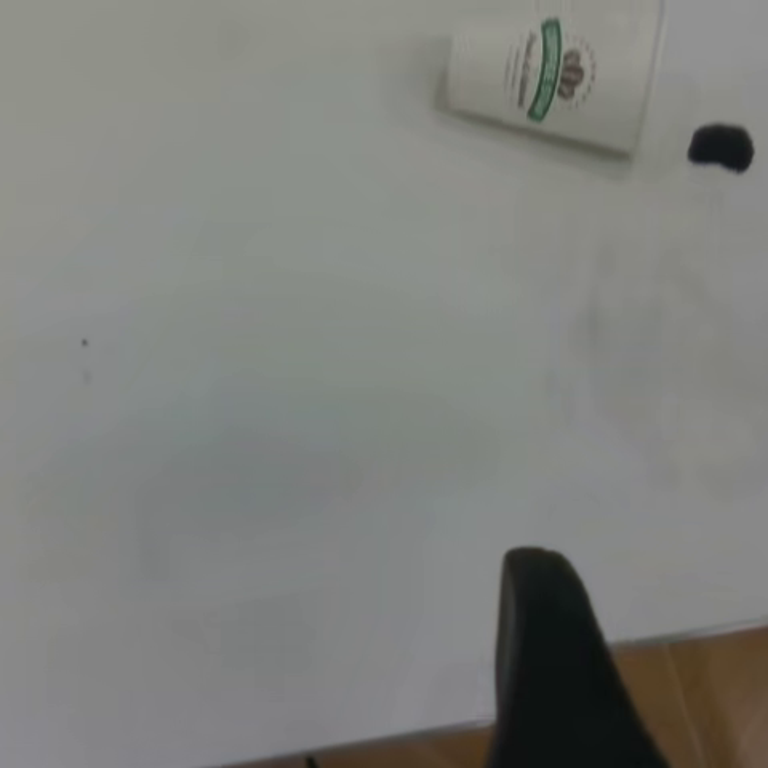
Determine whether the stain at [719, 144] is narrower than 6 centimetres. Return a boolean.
True
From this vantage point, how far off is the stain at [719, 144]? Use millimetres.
About 624 millimetres from the camera.
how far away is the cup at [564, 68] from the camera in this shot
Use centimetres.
I'd say 56.6 centimetres.
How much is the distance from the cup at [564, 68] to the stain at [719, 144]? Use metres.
Approximately 0.128 metres.
